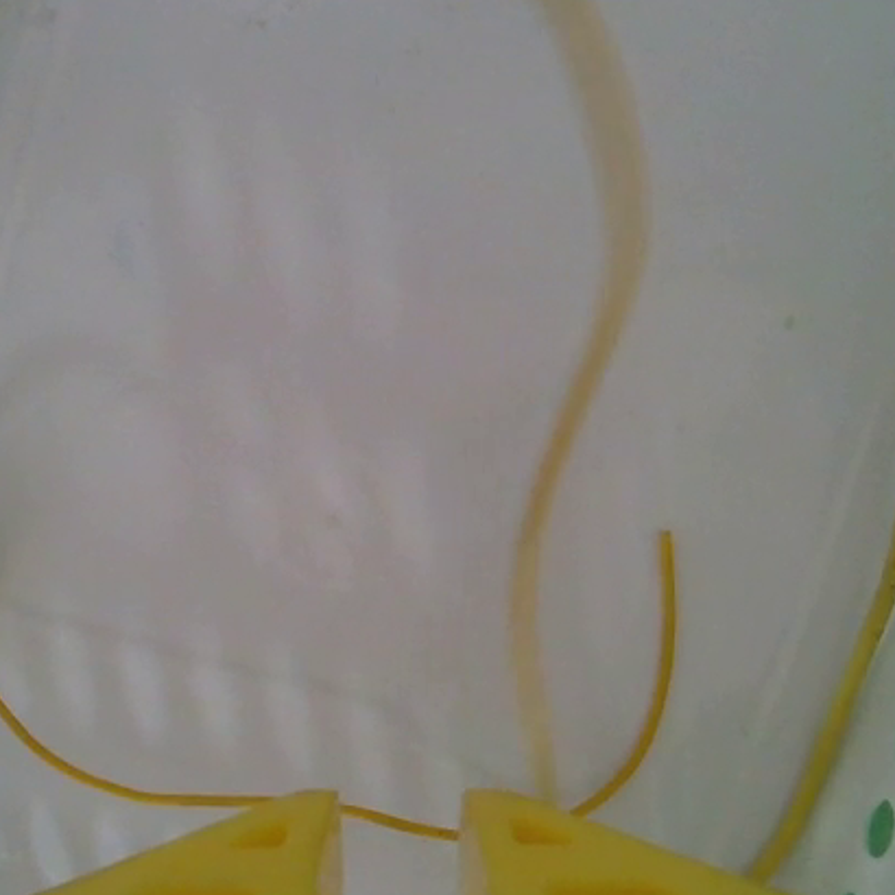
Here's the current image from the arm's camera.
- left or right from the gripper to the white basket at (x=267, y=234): Left.
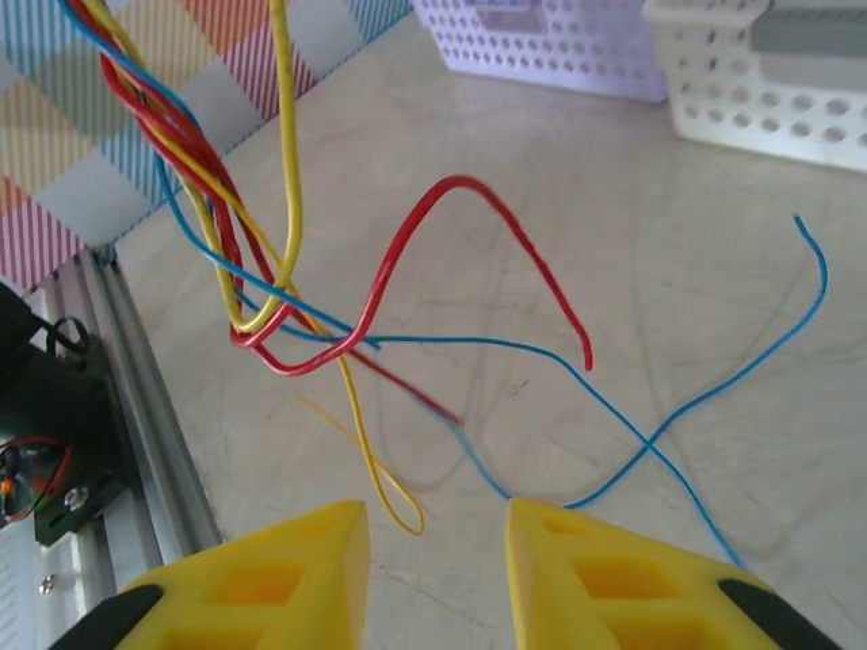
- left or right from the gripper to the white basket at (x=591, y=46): Right.
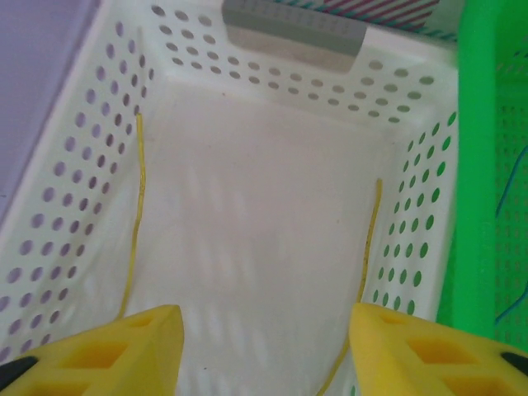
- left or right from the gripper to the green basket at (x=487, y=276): Right.
